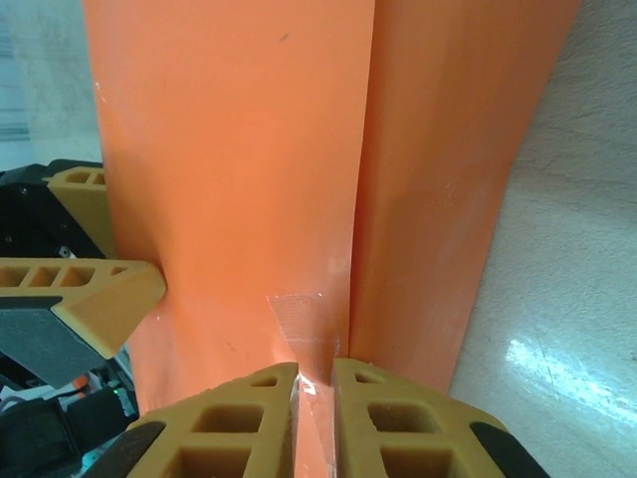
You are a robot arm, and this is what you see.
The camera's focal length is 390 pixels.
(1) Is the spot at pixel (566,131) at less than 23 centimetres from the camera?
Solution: yes
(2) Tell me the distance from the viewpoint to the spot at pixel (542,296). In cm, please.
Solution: about 12.3 centimetres
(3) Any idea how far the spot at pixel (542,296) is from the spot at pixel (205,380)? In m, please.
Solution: about 0.134 metres
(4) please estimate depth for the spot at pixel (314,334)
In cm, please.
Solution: about 10.8 centimetres
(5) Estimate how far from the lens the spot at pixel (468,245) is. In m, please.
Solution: about 0.127 metres
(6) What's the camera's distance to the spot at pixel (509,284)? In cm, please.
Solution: about 13.0 centimetres
